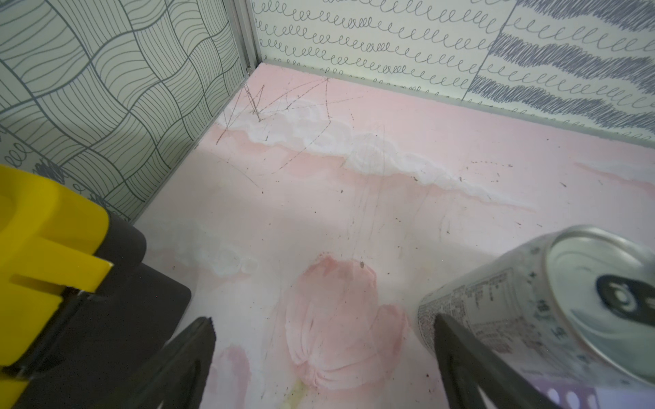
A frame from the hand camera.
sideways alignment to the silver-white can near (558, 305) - 0.087 m right.
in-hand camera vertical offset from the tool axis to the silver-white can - 0.017 m up.
